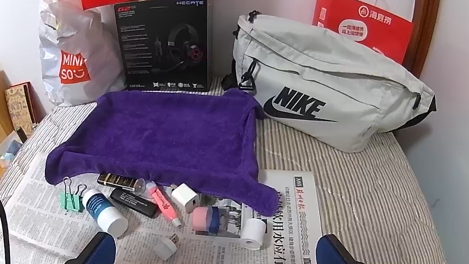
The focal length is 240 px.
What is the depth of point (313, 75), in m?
0.375
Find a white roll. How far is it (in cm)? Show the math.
Location: (254, 228)
Edge pixels: (249, 249), (257, 218)
Apparent size = √((257 - 249)² + (249 - 218)²) = 32 px
Real size ≈ 4.1 cm
Distance = focal length × real size / apparent size = 240 × 4.1 / 32 = 30.7 cm
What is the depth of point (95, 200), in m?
0.295
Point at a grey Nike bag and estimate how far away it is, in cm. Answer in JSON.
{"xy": [316, 81], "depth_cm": 36.9}
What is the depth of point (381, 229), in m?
0.297
